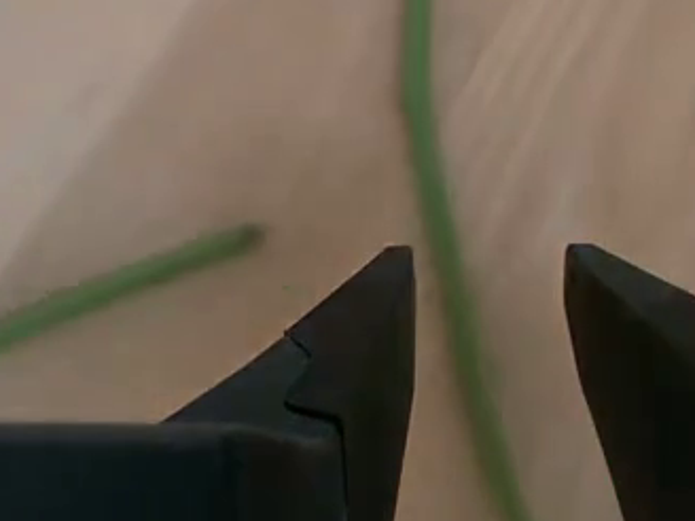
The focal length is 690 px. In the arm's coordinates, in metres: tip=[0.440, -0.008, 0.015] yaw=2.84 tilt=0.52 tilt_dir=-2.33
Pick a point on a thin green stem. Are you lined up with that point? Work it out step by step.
Thin green stem: at (422, 138)
Going straight down, the gripper lands at: (458, 281)
Gap right in the image ≈ -0.007 m
Gap up in the image ≈ 0.026 m
Image right, in the arm's axes = (cos(yaw), sin(yaw)) = (cos(2.84), sin(2.84)) = (-0.955, 0.297)
Image up, in the arm's axes = (-sin(yaw), cos(yaw)) = (-0.297, -0.955)
Move = gap right × image right + gap up × image up = -0.007 × (-0.955, 0.297) + 0.026 × (-0.297, -0.955) = (-0.001, -0.027) m
Target = tip + move = (0.440, -0.008) + (-0.001, -0.027) = (0.439, -0.035) m
Distance to move = √((-0.001)² + (-0.027)²) = 0.027 m
Lined up (within 0.02 m)? 0.027 ≥ 0.02, so no
